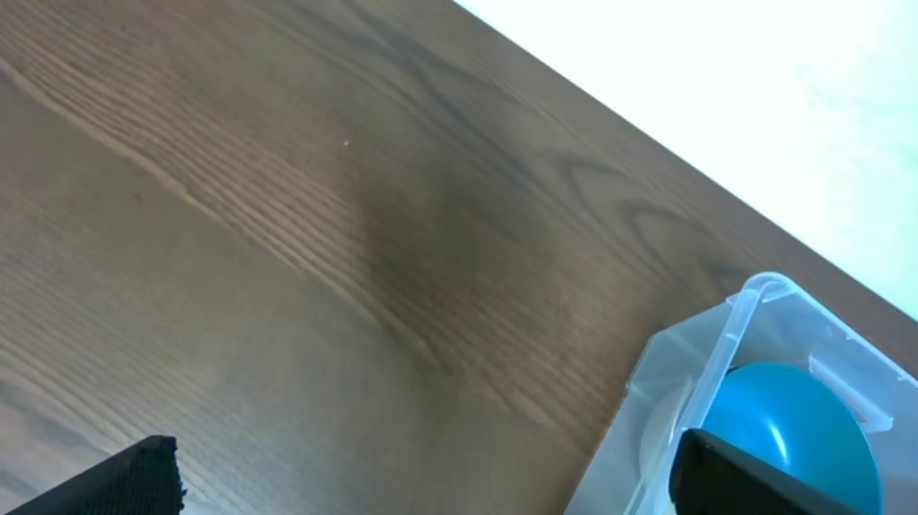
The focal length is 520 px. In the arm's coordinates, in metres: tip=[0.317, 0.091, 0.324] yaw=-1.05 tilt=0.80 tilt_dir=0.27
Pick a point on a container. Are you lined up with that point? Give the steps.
Container: at (770, 325)
Going straight down, the gripper lands at: (305, 445)
Gap right in the picture: about 0.350 m
Gap up in the picture: about 0.093 m
Picture right, in the arm's axes = (cos(yaw), sin(yaw)) = (cos(-1.05), sin(-1.05)) = (0.498, -0.867)
Picture up, in the arm's axes = (-sin(yaw), cos(yaw)) = (0.867, 0.498)
Move = gap right * picture right + gap up * picture up = 0.350 * (0.498, -0.867) + 0.093 * (0.867, 0.498) = (0.255, -0.257) m
Target = tip + move = (0.317, 0.091) + (0.255, -0.257) = (0.572, -0.166) m
Distance to move = sqrt(0.255^2 + (-0.257)^2) = 0.362 m
Lined up (within 0.02 m)? 0.362 >= 0.02, so no
